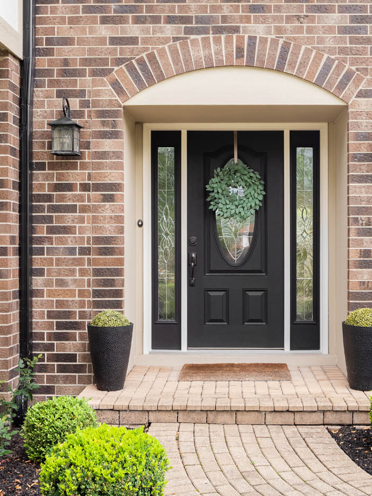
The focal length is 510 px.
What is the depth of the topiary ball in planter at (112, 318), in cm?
419.1
